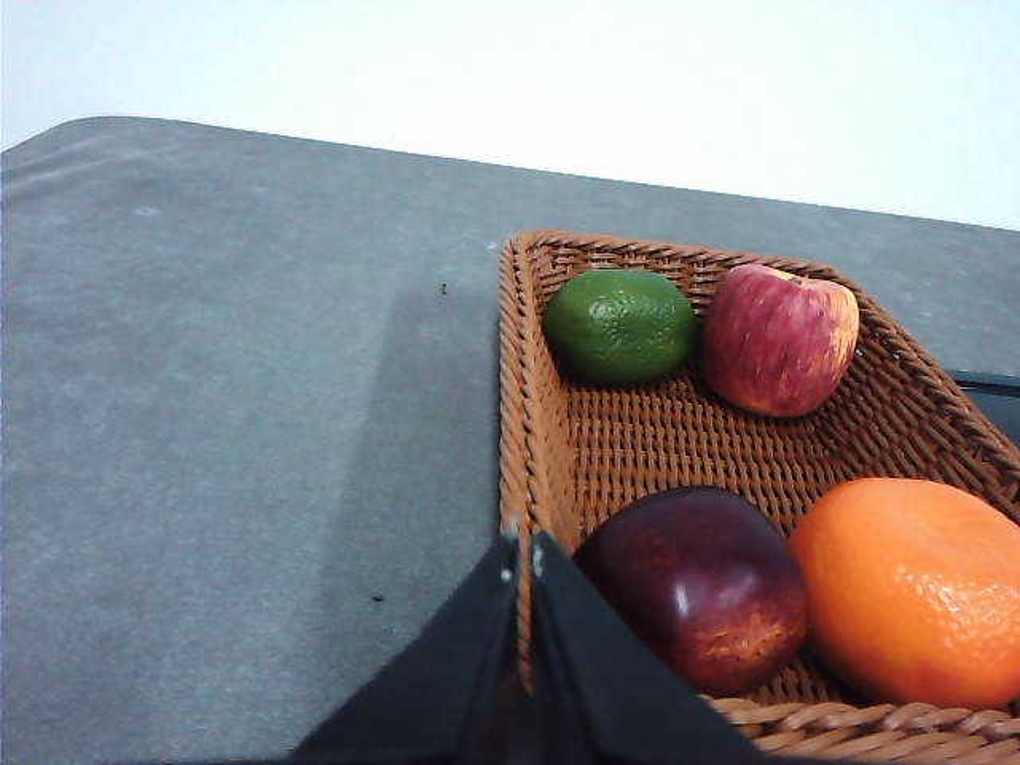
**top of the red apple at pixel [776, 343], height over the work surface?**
Its top is 8.1 cm up.

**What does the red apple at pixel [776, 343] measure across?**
About 6.7 cm, judging by the image.

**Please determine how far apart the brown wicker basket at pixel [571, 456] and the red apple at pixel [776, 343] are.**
My estimate is 10.8 cm.

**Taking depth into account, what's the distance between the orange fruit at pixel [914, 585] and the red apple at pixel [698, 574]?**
Estimated: 6.5 cm.

